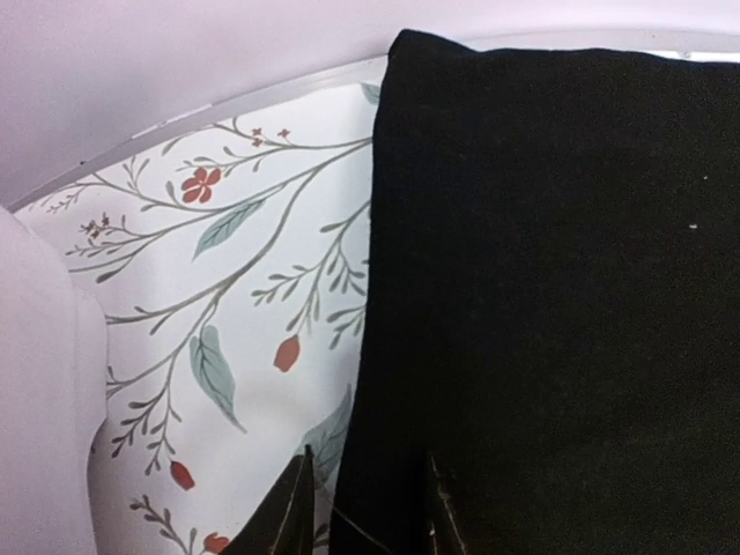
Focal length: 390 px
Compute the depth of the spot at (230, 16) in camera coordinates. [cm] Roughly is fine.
12
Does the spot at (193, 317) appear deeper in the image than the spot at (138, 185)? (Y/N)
N
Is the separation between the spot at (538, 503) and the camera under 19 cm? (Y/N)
Y
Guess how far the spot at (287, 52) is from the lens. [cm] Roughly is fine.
15
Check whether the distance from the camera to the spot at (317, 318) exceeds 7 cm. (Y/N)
Y
